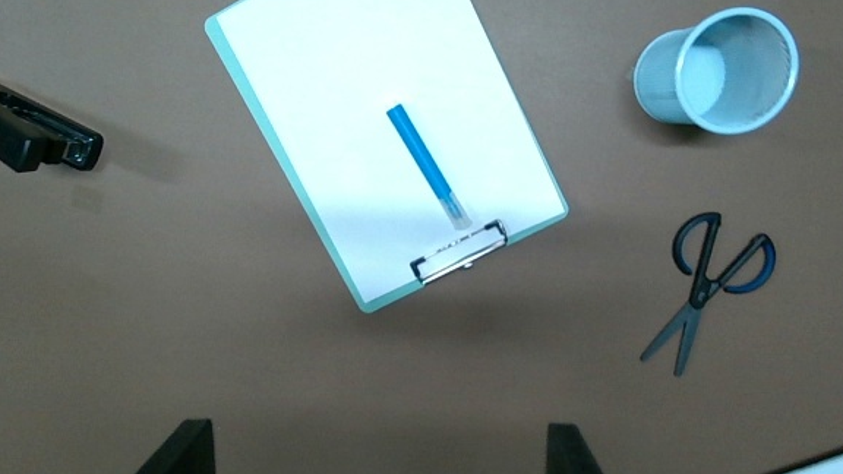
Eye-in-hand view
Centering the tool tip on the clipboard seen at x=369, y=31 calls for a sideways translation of 0.03 m left.
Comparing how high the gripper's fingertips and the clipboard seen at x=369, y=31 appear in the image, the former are lower.
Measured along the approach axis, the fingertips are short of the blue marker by 0.36 m.
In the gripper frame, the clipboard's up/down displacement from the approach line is 0.20 m up.
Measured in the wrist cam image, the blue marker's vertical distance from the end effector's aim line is 0.11 m up.
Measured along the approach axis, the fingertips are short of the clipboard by 0.37 m.
